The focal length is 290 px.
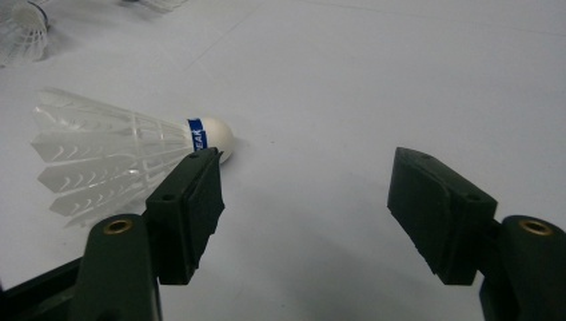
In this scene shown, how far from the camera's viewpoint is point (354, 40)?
0.23m

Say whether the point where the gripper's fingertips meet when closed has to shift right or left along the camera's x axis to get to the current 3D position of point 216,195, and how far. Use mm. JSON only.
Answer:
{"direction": "left", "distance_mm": 30}

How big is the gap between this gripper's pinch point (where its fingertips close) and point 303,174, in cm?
4.0

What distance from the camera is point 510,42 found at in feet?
0.70

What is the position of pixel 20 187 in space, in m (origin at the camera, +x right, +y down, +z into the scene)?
(-0.147, 0.016, 0.162)

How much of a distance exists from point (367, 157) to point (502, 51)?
144mm

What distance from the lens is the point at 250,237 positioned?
0.435 feet

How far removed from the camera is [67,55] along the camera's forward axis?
0.25 meters

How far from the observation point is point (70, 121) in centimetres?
10.9

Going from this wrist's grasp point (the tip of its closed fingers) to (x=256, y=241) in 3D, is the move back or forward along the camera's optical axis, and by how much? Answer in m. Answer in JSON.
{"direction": "forward", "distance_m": 0.019}

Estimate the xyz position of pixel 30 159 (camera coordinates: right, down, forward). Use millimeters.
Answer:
(-154, 0, 176)

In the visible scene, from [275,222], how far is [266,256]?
16 millimetres

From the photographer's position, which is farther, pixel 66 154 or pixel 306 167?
pixel 306 167

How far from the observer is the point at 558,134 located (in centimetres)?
15.6

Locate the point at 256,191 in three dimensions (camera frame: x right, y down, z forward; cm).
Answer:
(-1.3, 1.6, 14.8)

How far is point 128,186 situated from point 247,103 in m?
0.09

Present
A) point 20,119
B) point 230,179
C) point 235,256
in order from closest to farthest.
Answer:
point 235,256, point 230,179, point 20,119

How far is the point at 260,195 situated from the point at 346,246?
0.156ft

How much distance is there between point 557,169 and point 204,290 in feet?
0.58

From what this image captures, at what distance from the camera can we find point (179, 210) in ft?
0.21

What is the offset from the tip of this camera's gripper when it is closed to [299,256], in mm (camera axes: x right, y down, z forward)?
(-1, 35, 13)

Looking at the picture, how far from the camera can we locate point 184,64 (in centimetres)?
22.7

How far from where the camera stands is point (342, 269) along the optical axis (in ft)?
0.40

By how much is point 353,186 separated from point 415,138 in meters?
0.05

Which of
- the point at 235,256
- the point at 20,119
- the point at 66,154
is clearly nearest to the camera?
the point at 66,154

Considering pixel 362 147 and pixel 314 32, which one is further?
pixel 314 32
